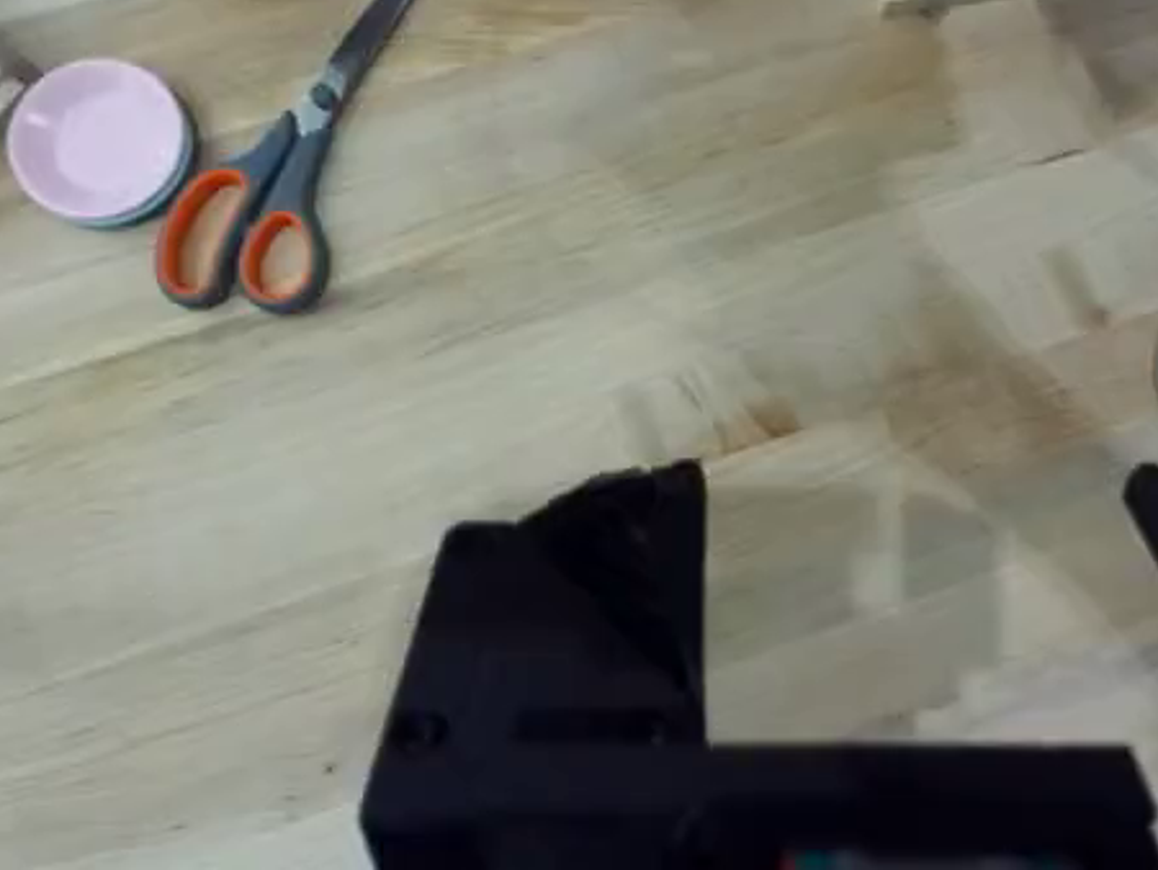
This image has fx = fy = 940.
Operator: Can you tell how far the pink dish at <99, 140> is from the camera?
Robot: Approx. 446 mm
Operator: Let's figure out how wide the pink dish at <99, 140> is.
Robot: Approx. 85 mm
